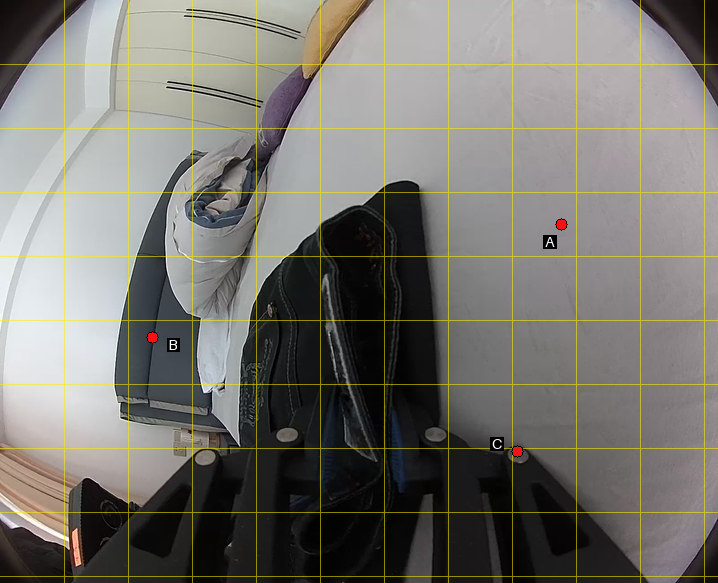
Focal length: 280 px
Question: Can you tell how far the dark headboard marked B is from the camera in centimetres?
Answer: 122.0 centimeters

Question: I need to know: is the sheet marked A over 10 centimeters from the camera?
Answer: no

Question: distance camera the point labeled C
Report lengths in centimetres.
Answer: 6.3 centimeters

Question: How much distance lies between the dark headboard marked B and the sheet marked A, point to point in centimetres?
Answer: 169.8 centimeters

